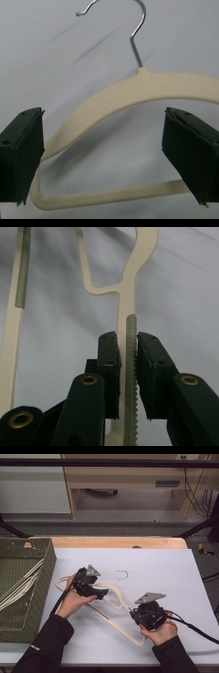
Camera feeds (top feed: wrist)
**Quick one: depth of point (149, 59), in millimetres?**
193 mm

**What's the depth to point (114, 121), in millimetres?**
160 mm

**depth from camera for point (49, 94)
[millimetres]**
165 mm

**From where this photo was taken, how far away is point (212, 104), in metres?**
0.177 m

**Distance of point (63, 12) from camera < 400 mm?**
yes

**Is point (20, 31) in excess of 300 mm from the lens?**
no

